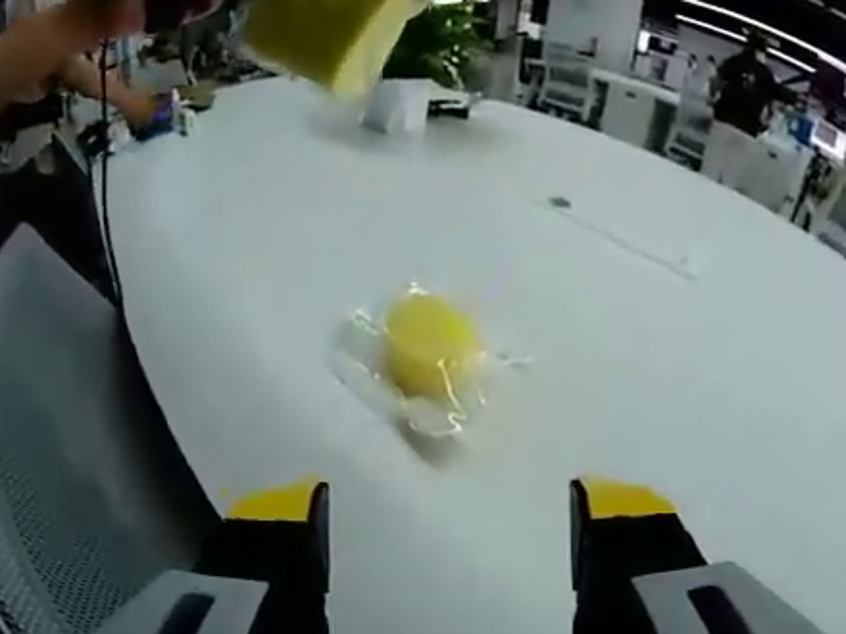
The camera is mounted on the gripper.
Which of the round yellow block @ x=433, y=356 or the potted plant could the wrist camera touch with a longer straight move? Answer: the potted plant
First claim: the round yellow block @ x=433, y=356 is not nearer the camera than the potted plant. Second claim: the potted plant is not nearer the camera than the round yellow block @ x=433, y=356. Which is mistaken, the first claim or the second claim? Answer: the first claim
